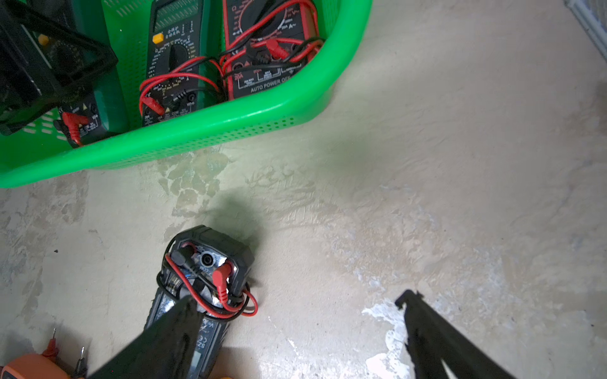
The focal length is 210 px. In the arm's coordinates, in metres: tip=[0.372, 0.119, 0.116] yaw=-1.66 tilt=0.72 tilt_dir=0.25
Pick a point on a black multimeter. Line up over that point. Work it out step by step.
Black multimeter: pixel (203, 262)
Going straight down, the gripper lands at: (333, 273)
Gap right in the picture ≈ -0.099 m
Gap up in the picture ≈ 0.009 m
Picture right, in the arm's axes = (cos(yaw), sin(yaw)) = (cos(-1.66), sin(-1.66)) = (-0.089, -0.996)
Picture up, in the arm's axes = (-sin(yaw), cos(yaw)) = (0.996, -0.089)
Move = gap right · picture right + gap up · picture up = -0.099 · (-0.089, -0.996) + 0.009 · (0.996, -0.089) = (0.018, 0.098) m
Goal = tip + move = (0.372, 0.119) + (0.018, 0.098) = (0.390, 0.217) m
Distance to move = √(0.018² + 0.098²) = 0.100 m
Lined up already (within 0.02 m)? 0.100 ≥ 0.02, so no
